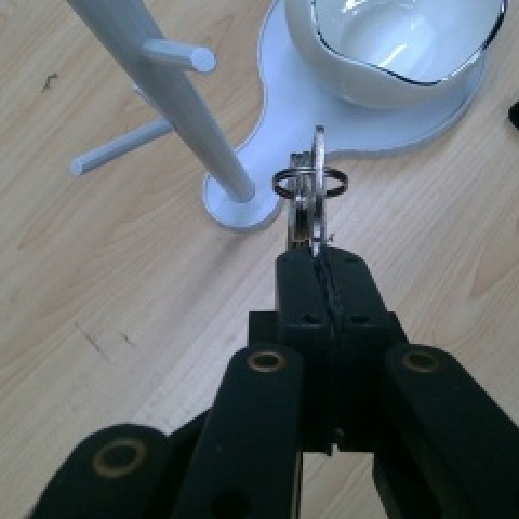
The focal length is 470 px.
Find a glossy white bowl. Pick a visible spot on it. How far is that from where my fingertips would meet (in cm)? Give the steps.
Where the fingertips would meet: at (308, 290), depth ≈ 11.4 cm
Glossy white bowl: at (390, 50), depth ≈ 34.0 cm
Forward = object depth - fingertip depth = 34.0 - 11.4 = 22.6 cm
Right of the fingertips ≈ 7.9 cm
Down from the fingertips ≈ -16.0 cm
Distance = sqrt(forward^2 + right^2 + down^2) = sqrt(22.6^2 + 7.9^2 + (-16.0)^2) = 28.8 cm
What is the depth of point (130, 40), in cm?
16.3
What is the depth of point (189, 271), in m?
0.35
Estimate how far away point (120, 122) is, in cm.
37.7
